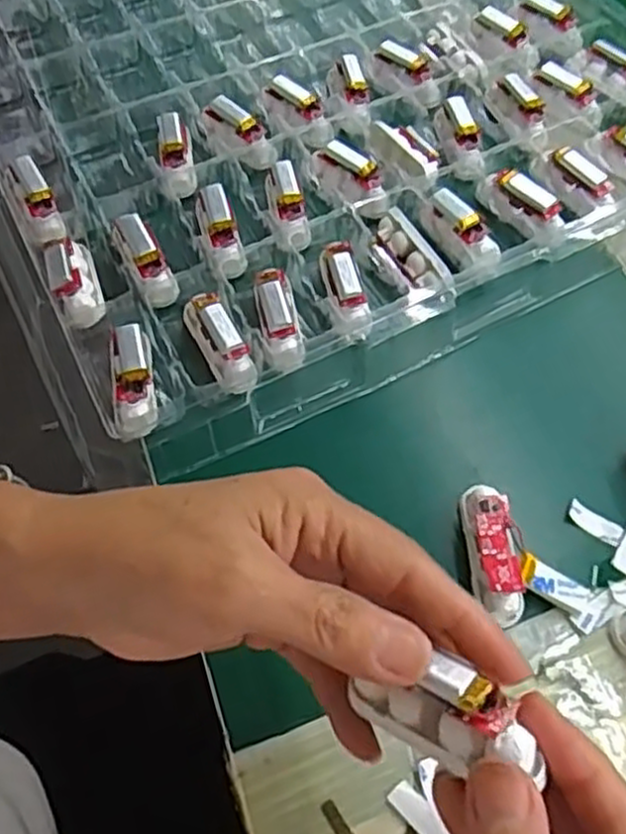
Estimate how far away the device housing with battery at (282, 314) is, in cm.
39.9
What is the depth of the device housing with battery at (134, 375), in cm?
38.0
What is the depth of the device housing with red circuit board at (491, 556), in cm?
34.3
